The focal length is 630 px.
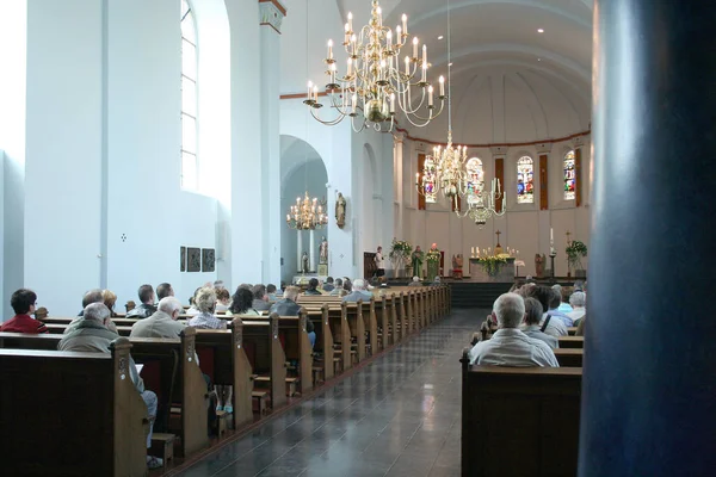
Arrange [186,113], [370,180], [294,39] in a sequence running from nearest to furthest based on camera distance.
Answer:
[186,113] → [294,39] → [370,180]

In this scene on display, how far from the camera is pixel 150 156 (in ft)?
33.4

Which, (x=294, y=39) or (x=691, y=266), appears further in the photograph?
(x=294, y=39)

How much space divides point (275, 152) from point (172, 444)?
35.2 ft

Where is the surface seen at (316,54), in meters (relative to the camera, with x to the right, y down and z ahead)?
(-1.23, -5.50, 18.69)

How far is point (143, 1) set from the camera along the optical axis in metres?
10.0

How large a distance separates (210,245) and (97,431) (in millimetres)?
9155

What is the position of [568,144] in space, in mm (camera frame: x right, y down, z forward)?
(9012, -4008, 26797)

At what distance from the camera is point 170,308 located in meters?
5.18

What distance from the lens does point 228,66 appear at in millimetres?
12812

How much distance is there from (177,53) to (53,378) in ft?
27.9

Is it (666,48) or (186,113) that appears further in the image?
(186,113)

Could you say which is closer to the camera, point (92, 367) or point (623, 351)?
point (623, 351)

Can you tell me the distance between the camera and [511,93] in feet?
90.4

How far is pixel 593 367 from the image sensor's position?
1117 millimetres

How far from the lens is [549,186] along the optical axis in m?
27.5

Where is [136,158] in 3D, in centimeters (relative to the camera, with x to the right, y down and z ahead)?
(-346, -126, 980)

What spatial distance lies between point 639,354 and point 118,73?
9640 mm

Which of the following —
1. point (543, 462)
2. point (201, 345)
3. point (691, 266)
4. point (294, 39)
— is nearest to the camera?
point (691, 266)

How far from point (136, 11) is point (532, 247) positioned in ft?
70.4

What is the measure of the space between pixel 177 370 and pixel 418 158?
23.7 meters

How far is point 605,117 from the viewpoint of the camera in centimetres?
111

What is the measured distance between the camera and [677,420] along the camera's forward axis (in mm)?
993
